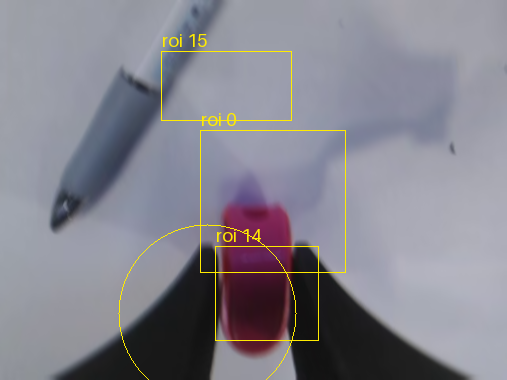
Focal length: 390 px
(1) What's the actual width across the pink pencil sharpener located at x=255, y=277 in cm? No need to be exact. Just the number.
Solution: 2
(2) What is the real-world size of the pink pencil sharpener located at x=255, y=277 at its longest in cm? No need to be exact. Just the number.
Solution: 4
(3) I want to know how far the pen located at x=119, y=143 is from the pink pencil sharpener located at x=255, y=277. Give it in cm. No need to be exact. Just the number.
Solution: 5
